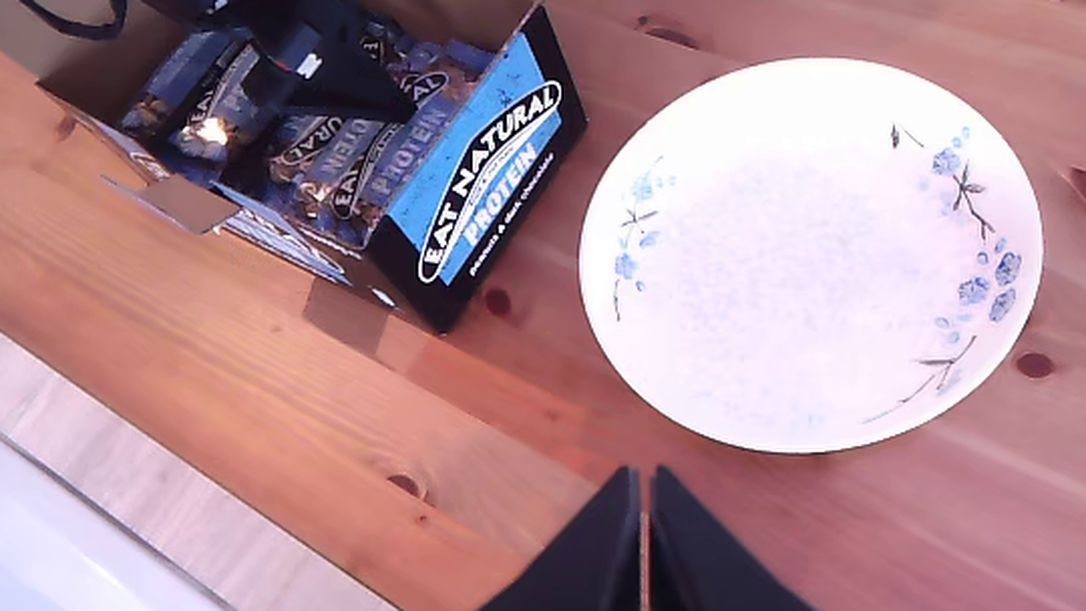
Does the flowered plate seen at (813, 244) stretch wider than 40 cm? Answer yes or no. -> No
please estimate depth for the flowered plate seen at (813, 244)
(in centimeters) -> 42
